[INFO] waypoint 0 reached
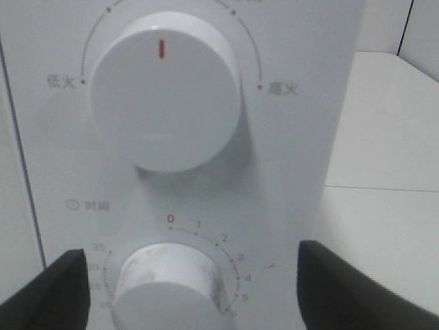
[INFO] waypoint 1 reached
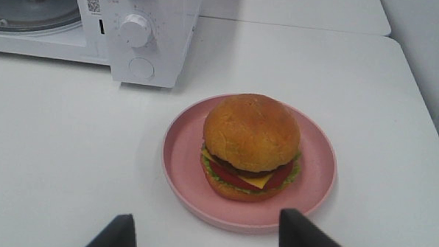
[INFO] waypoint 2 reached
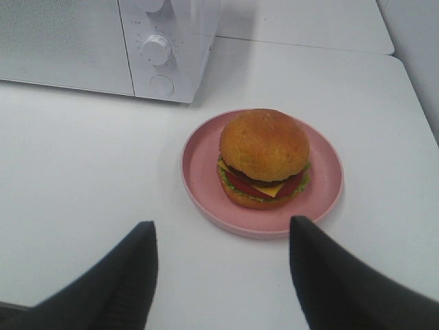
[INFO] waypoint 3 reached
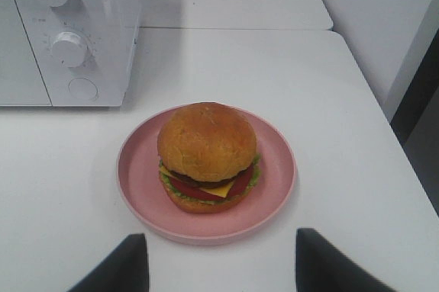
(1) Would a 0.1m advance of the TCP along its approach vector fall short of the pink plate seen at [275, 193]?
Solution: Yes.
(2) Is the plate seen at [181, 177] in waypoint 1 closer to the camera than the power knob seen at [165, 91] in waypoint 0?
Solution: No.
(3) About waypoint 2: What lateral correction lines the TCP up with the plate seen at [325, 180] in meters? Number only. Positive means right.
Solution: 0.144
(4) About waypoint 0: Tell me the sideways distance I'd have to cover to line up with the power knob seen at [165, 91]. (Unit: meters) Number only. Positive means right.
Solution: -0.006
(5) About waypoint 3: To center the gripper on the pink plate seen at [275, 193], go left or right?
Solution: right
